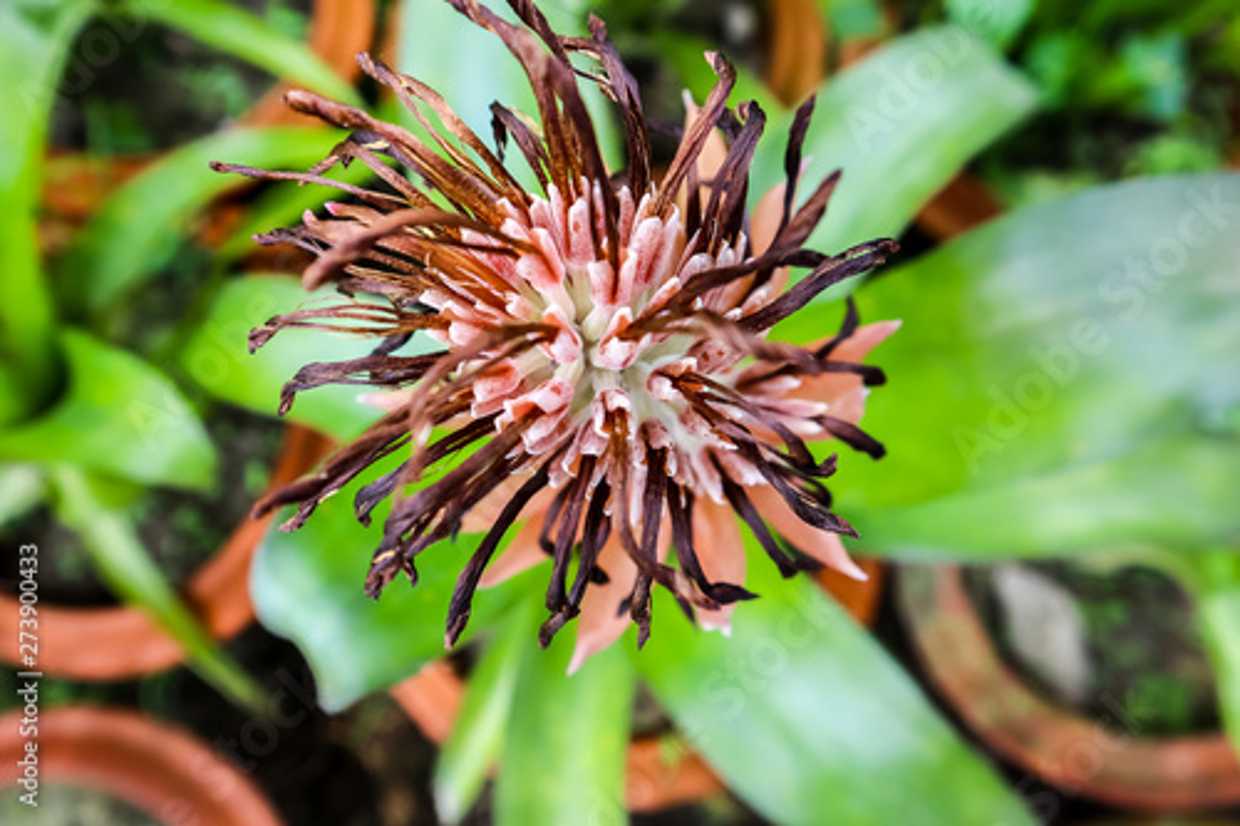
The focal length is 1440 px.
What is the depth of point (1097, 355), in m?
0.377
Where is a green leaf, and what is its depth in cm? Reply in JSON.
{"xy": [172, 207], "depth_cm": 47.2}
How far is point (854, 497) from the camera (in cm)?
38.5
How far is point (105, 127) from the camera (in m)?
0.558
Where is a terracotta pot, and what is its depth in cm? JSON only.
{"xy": [646, 752], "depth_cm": 46.9}
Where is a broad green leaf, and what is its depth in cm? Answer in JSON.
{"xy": [901, 130], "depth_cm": 39.8}
